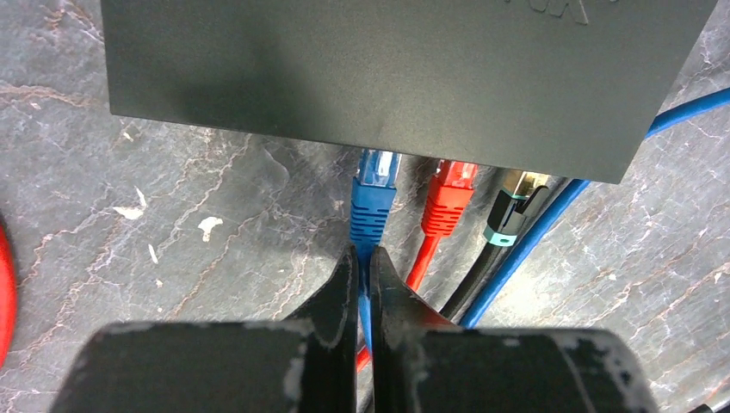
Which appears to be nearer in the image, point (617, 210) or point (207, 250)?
point (207, 250)

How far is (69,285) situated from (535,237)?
18.1cm

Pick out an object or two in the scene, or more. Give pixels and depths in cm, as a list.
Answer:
- red plug (449, 198): 13.2 cm
- blue plug (375, 194): 12.4 cm
- switch (386, 77): 9.7 cm
- black plug (512, 211): 14.5 cm

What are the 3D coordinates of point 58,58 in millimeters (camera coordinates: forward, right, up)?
(100, -85, 41)

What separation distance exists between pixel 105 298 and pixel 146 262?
0.02m

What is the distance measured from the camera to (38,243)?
12.2 cm

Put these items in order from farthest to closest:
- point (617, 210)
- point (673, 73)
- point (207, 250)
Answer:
point (617, 210), point (207, 250), point (673, 73)

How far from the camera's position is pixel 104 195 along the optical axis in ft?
0.39

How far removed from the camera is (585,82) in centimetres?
10.6

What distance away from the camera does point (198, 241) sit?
0.13 metres

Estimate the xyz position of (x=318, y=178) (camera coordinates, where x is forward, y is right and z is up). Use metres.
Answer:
(0.133, -0.019, 0.011)

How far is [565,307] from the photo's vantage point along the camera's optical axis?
0.654 ft

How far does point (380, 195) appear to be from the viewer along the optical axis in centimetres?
12.5

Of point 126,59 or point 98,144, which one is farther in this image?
point 98,144

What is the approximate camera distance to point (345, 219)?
0.471 feet

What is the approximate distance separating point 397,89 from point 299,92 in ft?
0.08

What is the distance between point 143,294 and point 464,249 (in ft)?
0.43

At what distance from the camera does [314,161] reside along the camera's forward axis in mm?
130
